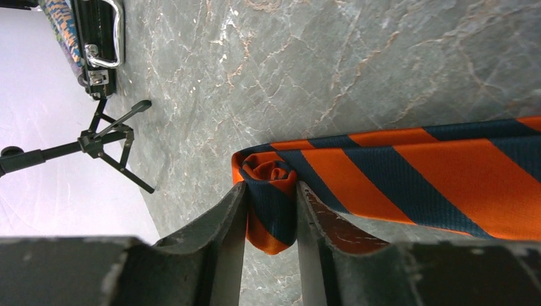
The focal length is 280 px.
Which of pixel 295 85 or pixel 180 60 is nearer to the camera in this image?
pixel 295 85

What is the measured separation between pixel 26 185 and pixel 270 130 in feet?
1.87

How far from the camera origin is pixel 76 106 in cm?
58.0

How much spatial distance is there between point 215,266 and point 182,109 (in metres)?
0.23

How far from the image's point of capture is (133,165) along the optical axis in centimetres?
52.3

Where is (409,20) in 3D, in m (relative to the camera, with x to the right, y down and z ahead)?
(0.048, -0.048, 0.098)

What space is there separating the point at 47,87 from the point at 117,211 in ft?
0.96

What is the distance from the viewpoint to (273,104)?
0.17 metres

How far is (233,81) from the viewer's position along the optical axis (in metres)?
0.19

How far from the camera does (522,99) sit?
3.22 inches

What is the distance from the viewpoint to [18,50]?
0.55 m

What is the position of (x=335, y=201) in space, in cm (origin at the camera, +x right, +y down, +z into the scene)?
(3.0, 2.4, 13.5)

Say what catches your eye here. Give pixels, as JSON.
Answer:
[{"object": "striped tie", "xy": [408, 173]}]

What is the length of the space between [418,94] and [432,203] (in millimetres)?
41

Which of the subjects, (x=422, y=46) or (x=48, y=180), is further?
(x=48, y=180)

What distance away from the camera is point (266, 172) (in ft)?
0.49

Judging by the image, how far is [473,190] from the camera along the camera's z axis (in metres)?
0.09

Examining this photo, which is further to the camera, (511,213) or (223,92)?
(223,92)
